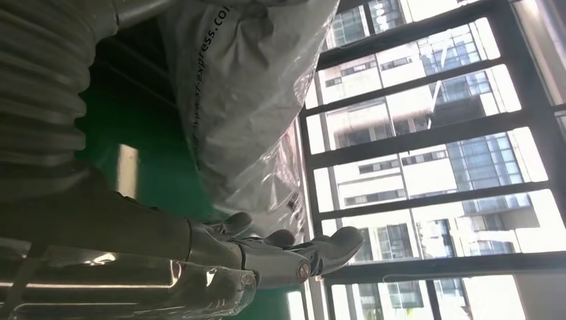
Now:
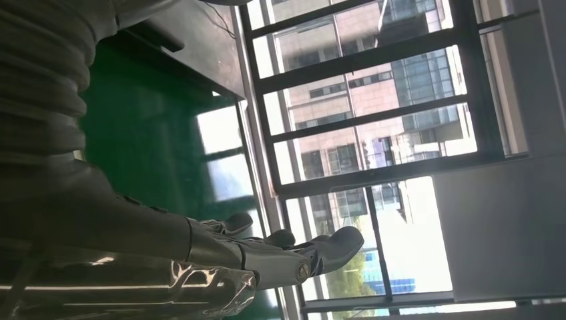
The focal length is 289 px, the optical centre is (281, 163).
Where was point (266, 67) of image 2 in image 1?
[318, 143]
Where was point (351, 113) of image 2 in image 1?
[403, 191]
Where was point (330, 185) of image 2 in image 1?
[383, 273]
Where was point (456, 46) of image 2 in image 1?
[527, 128]
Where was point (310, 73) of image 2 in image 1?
[361, 150]
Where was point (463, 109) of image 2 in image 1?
[541, 196]
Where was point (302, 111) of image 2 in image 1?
[351, 186]
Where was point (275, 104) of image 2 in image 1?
[325, 180]
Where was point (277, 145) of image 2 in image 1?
[325, 223]
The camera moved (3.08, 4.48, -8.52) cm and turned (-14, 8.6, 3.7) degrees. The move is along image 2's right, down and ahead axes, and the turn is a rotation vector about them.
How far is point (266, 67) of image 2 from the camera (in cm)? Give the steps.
In image 1: (318, 143)
Lens distortion: small
Corrected for the turn = (318, 143) rotated by (14, -8.6, -3.7) degrees = (271, 69)
Parallax in x = 271 - 266 = 5 px, too small to triangulate
Depth by eye: about 341.7 cm
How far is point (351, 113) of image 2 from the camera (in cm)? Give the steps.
In image 1: (403, 191)
Lens distortion: small
Corrected for the turn = (403, 191) rotated by (14, -8.6, -3.7) degrees = (355, 114)
Parallax in x = 355 - 351 = 4 px, too small to triangulate
Depth by eye: about 311.3 cm
